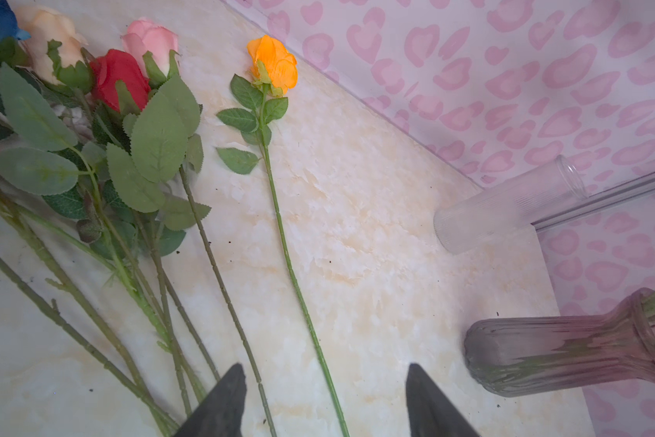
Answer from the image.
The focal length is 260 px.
Operator: Compute the x-y correction (tool frame, no approach) needed to point the gripper at the orange rose @ (275, 60). (Unit: centimeters) Digits only. Use signs: + is right and up.
Robot: -6.0, 12.1
Operator: Still short of the orange rose @ (275, 60) after the jaws advance 50 cm straight ahead? Write 1 for yes and 0 for no.
Robot: 0
